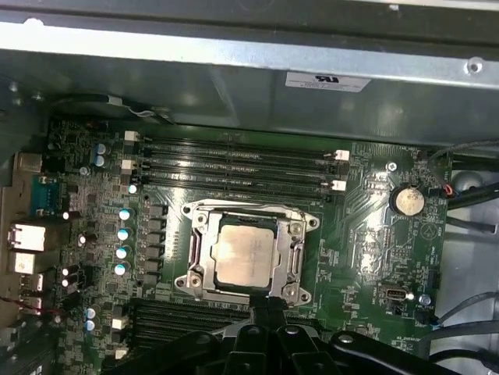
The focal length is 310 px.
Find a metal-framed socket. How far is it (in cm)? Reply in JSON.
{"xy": [296, 262], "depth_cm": 22.5}
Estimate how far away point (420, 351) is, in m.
0.229
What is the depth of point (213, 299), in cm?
23.6
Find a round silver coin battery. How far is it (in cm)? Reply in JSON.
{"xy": [408, 201], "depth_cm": 22.1}
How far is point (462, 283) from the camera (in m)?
0.241
